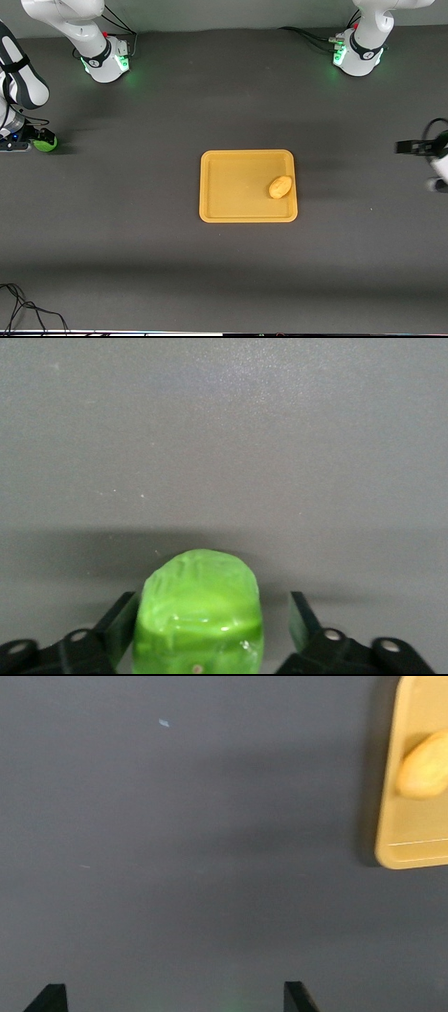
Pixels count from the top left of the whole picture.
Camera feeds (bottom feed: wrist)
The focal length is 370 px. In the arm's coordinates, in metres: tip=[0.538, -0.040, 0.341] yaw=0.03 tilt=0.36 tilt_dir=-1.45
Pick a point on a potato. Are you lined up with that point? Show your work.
Potato: pixel (437, 762)
Where the gripper would land: (182, 800)
Error right in the image ≈ 0.285 m
Error up in the image ≈ 0.051 m
Image right, in the arm's axes = (cos(yaw), sin(yaw)) = (cos(0.03), sin(0.03)) = (1.000, 0.030)
Image up, in the arm's axes = (-sin(yaw), cos(yaw)) = (-0.030, 1.000)
Move = error right × image right + error up × image up = 0.285 × (1.000, 0.030) + 0.051 × (-0.030, 1.000) = (0.283, 0.060) m
Target = tip + move = (0.538, -0.040) + (0.283, 0.060) = (0.821, 0.020) m
Length of the move = √(0.283² + 0.060²) = 0.289 m
Lined up (within 0.02 m)? 0.289 ≥ 0.02, so no
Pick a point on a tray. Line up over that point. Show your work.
Tray: pixel (384, 839)
Where the gripper would land: (182, 800)
Error right in the image ≈ 0.263 m
Error up in the image ≈ -0.053 m
Image right, in the arm's axes = (cos(yaw), sin(yaw)) = (cos(0.03), sin(0.03)) = (1.000, 0.030)
Image up, in the arm's axes = (-sin(yaw), cos(yaw)) = (-0.030, 1.000)
Move = error right × image right + error up × image up = 0.263 × (1.000, 0.030) + (-0.053) × (-0.030, 1.000) = (0.265, -0.045) m
Target = tip + move = (0.538, -0.040) + (0.265, -0.045) = (0.803, -0.085) m
Length of the move = √(0.265² + (-0.045)²) = 0.269 m
Lined up already (within 0.02 m)? 0.269 ≥ 0.02, so no
